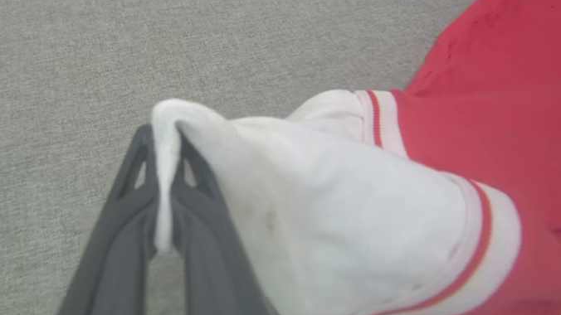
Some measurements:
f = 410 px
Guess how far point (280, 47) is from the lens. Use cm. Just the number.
23.0

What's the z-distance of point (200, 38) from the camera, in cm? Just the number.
22.3

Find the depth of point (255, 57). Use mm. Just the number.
222

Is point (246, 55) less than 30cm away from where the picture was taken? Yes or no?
Yes

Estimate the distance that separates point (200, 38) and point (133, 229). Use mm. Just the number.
175

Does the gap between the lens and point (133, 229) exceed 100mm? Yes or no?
No

